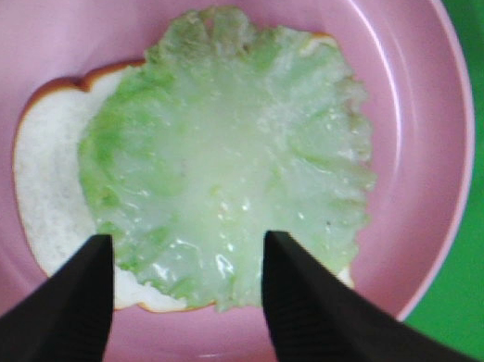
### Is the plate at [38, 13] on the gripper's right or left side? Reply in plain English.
It's left for the plate at [38, 13].

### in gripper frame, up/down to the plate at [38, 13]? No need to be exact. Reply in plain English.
About 57 mm up.

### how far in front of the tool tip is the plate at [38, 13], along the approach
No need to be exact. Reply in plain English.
Roughly 81 mm ahead of the tips.

